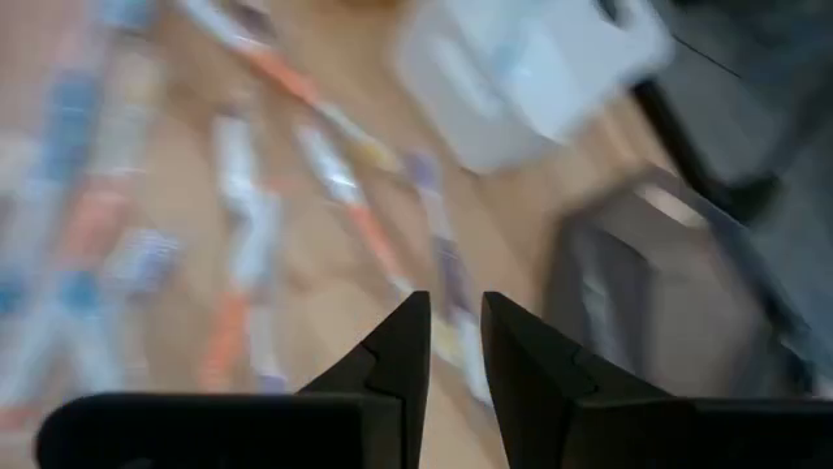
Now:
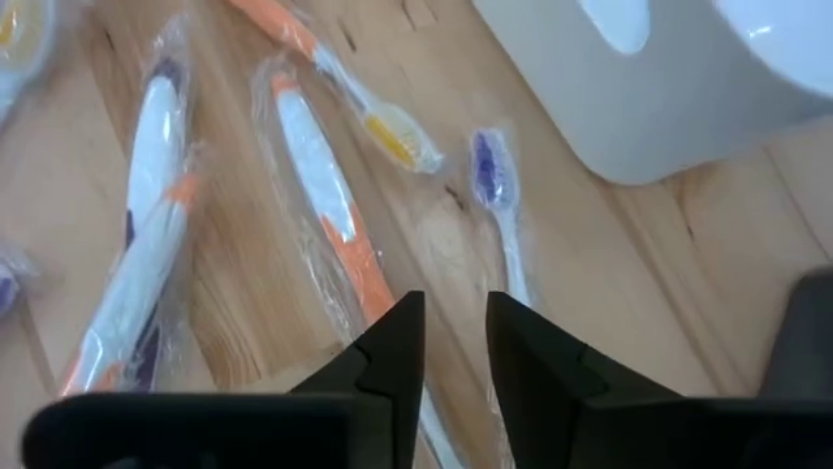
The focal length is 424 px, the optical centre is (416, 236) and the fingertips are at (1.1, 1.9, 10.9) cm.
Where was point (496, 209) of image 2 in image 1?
[428, 189]
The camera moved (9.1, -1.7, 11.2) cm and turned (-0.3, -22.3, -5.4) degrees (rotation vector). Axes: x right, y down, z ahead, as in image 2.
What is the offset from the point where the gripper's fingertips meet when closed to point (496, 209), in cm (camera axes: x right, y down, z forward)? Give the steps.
In image 1: (428, 189)
Lens distortion: small
Corrected for the turn = (428, 189) rotated by (0.3, 22.3, 5.4) degrees = (609, 192)
Parallax in x = 609 - 496 = 113 px
Pixels from centre = 609 - 416 = 193 px
Depth = (focal length × move right - pixels from centre × move ahead) / parallax = (424 × 9.1 - 193 × 11.2) / 113 = (3858.4 - 2161.6) / 113 = 1696.8 / 113 = 15.0 cm
Right of the camera = (x - centre x) × depth / focal length = (496 - 416) × 15.0 / 424 = 2.8 cm
Down from the camera = (y - centre y) × depth / focal length = (209 - 236) × 15.0 / 424 = -1.0 cm
From the fingertips = (right, down, depth) - fingertips = (2.8, -1.0, 15.0) - (1.1, 1.9, 10.9) = (1.7, -2.9, 4.1) cm
Between the fingers? no
